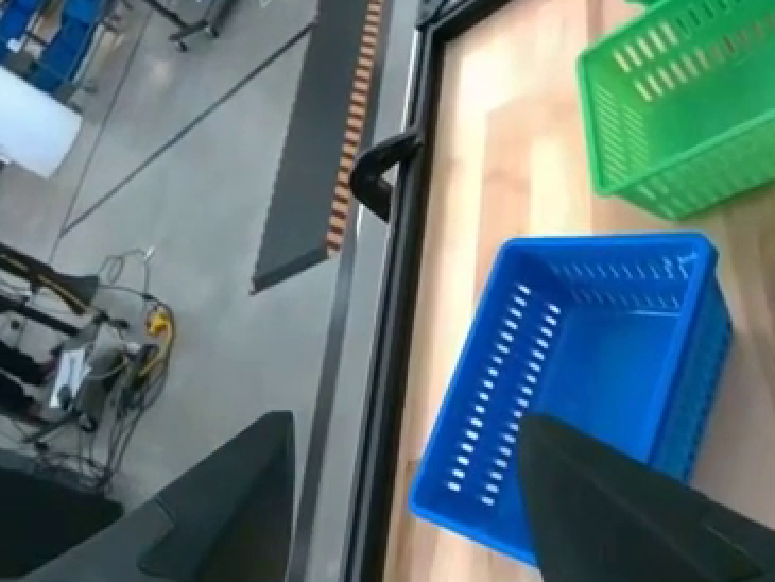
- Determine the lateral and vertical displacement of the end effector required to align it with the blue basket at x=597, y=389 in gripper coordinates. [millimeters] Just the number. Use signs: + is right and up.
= [122, -102]
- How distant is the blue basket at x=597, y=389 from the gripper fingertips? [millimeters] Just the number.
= 282
